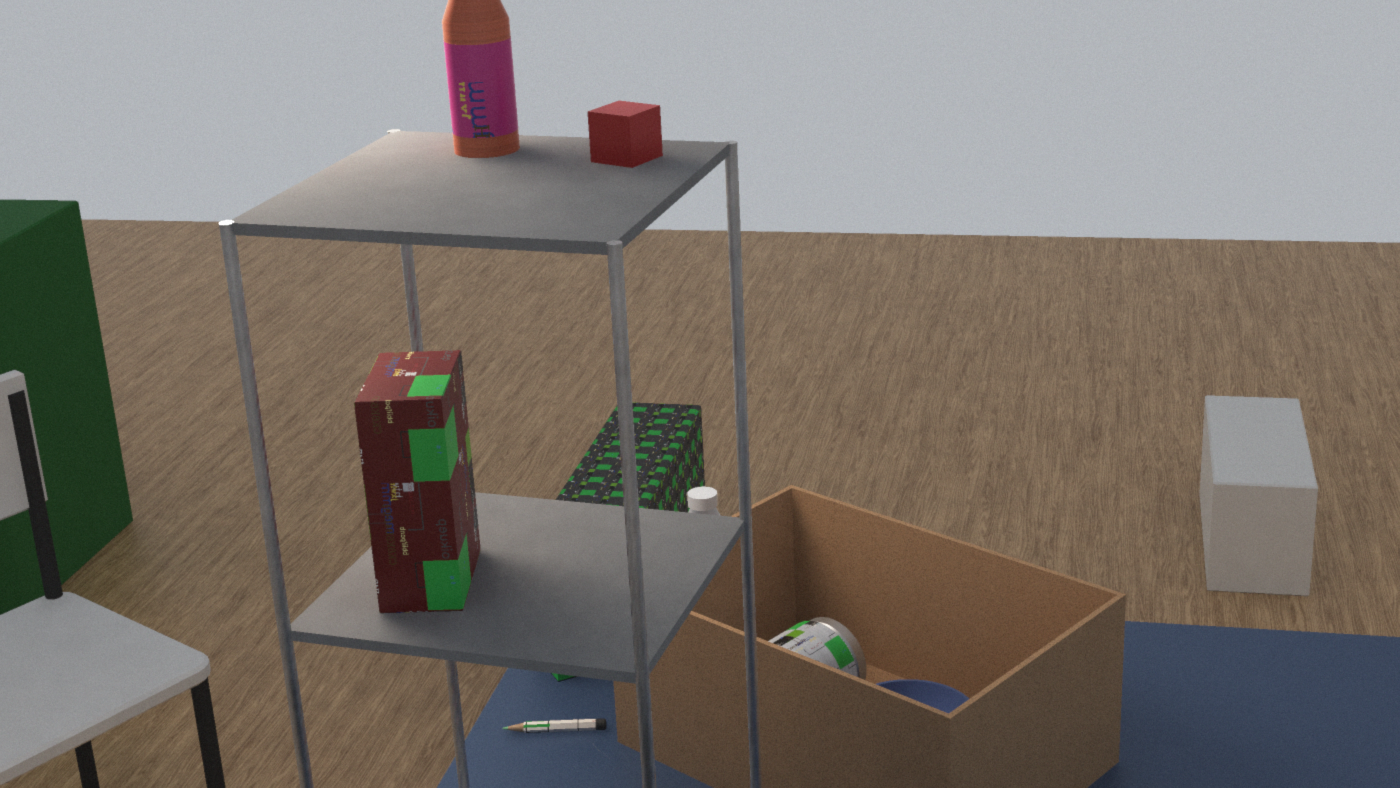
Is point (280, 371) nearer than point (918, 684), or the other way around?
point (918, 684)

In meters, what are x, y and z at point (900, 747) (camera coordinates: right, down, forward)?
(0.161, 0.284, 1.521)

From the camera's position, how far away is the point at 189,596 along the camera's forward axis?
410.3 centimetres

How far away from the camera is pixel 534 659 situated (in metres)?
1.303

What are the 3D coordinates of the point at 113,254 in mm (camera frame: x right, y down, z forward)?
(-2016, -479, 6519)

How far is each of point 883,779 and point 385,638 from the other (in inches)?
17.64

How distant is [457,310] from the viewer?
5.800 meters

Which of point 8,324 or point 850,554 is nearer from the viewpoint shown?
point 850,554

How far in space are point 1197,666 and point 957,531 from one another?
2370 millimetres

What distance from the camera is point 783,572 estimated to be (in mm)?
1906

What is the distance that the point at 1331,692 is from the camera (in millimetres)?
1804

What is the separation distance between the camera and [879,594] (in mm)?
1847

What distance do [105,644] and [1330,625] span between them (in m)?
2.323

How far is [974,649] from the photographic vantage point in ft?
5.849

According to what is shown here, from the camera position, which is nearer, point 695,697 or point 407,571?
point 407,571

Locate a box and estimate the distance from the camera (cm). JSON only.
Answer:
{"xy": [418, 481], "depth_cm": 133.5}

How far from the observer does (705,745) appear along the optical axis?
66.60 inches

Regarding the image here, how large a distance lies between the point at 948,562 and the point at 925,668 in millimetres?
126
